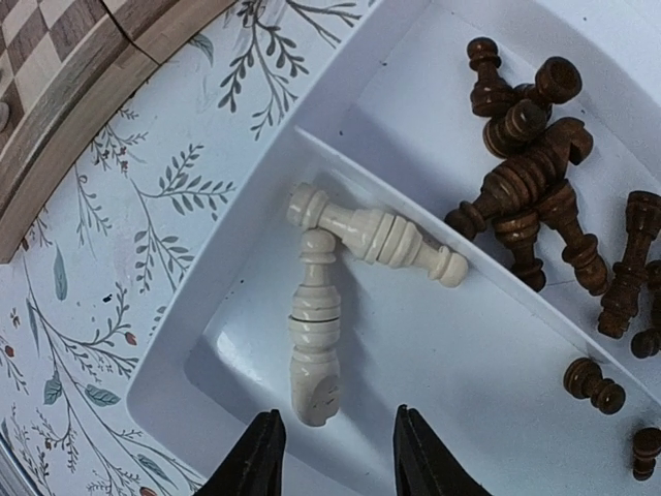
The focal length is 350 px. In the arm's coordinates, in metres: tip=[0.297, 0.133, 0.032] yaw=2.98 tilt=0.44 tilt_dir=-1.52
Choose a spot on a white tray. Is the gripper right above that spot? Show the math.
White tray: pixel (476, 353)
Going straight down, the gripper lands at: (340, 403)
Error right in the image ≈ 0.048 m
Error up in the image ≈ 0.013 m
Image right, in the arm's axes = (cos(yaw), sin(yaw)) = (cos(2.98), sin(2.98)) = (-0.987, 0.161)
Image up, in the arm's axes = (-sin(yaw), cos(yaw)) = (-0.161, -0.987)
Move = error right * image right + error up * image up = 0.048 * (-0.987, 0.161) + 0.013 * (-0.161, -0.987) = (-0.049, -0.005) m
Target = tip + move = (0.297, 0.133) + (-0.049, -0.005) = (0.248, 0.128) m
Length of the move = sqrt((-0.049)^2 + (-0.005)^2) = 0.049 m
Lined up (within 0.02 m)? 0.049 >= 0.02, so no
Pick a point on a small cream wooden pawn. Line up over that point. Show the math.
Small cream wooden pawn: pixel (379, 237)
Going straight down, the gripper lands at: (340, 403)
Error right in the image ≈ 0.013 m
Error up in the image ≈ 0.055 m
Image right, in the arm's axes = (cos(yaw), sin(yaw)) = (cos(2.98), sin(2.98)) = (-0.987, 0.161)
Image up, in the arm's axes = (-sin(yaw), cos(yaw)) = (-0.161, -0.987)
Move = error right * image right + error up * image up = 0.013 * (-0.987, 0.161) + 0.055 * (-0.161, -0.987) = (-0.022, -0.052) m
Target = tip + move = (0.297, 0.133) + (-0.022, -0.052) = (0.275, 0.081) m
Length of the move = sqrt((-0.022)^2 + (-0.052)^2) = 0.056 m
Lined up already (within 0.02 m)? 0.056 >= 0.02, so no
